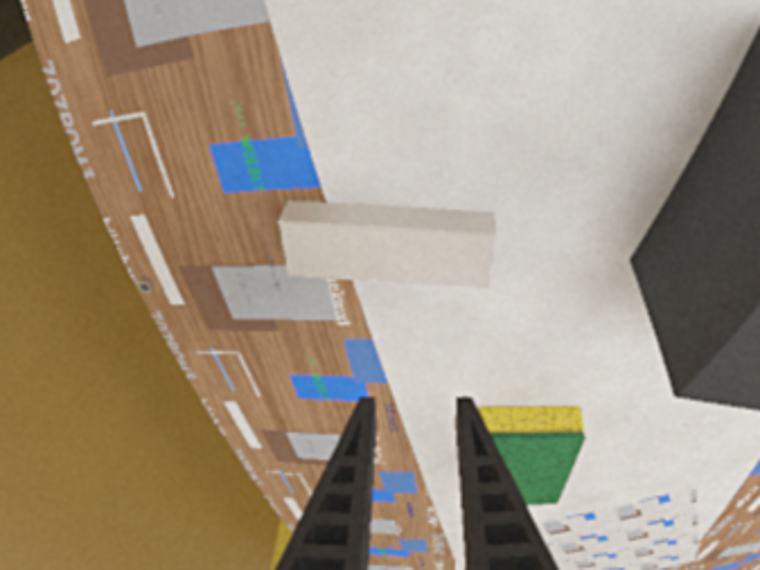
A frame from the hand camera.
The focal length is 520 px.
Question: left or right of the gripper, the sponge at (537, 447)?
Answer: right

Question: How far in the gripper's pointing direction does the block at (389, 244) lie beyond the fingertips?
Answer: approx. 11.1 cm

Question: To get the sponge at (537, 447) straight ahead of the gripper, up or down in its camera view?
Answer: down

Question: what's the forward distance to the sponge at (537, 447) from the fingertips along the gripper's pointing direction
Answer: approx. 13.0 cm

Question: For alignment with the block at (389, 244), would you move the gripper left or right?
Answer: left

